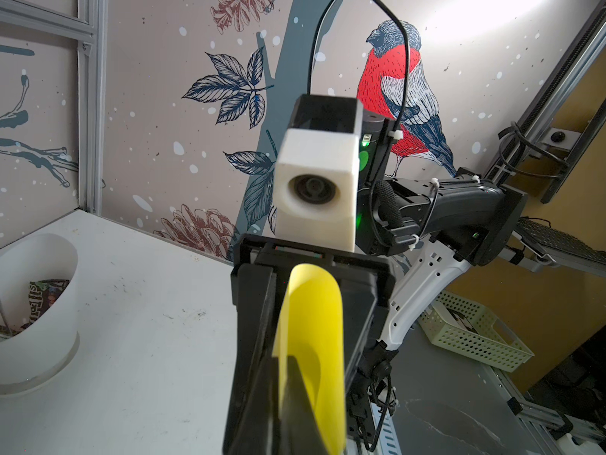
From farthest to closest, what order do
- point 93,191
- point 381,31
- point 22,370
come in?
point 93,191, point 381,31, point 22,370

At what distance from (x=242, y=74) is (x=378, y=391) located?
2.337 feet

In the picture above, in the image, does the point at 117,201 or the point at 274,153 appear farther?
the point at 117,201

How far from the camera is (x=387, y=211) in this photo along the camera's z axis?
25.2cm

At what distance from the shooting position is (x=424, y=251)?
47.4cm

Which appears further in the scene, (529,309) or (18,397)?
(529,309)

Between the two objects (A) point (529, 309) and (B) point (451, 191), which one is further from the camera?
(A) point (529, 309)

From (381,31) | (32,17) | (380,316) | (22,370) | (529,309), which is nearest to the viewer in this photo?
(380,316)

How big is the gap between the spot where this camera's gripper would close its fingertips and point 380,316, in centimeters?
9.1

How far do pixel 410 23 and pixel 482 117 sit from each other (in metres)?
0.273

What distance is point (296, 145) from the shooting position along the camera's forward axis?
0.346ft

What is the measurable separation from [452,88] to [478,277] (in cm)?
61.0

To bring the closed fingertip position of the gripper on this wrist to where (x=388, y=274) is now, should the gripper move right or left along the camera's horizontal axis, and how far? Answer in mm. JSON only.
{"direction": "right", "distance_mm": 59}

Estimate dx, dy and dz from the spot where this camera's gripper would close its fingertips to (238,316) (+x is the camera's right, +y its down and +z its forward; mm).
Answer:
(-25, -6, 32)

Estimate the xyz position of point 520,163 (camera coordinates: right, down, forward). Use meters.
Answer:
(0.514, -0.142, 0.646)

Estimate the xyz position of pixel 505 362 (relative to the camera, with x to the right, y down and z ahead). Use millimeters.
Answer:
(588, 370, 804)

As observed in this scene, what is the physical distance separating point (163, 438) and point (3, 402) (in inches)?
8.40

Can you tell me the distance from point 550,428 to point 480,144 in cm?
68.7

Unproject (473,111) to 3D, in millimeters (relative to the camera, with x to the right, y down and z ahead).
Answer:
(406, -261, 641)

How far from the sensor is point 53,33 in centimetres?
44.1

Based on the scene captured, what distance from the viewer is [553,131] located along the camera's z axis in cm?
62.2

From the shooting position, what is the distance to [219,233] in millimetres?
773

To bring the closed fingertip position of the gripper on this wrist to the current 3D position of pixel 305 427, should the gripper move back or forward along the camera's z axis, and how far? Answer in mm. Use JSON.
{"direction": "back", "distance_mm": 33}

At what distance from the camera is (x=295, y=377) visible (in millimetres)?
81

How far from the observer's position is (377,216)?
25.5 cm

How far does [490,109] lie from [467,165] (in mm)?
126

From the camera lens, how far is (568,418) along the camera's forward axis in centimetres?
71.5
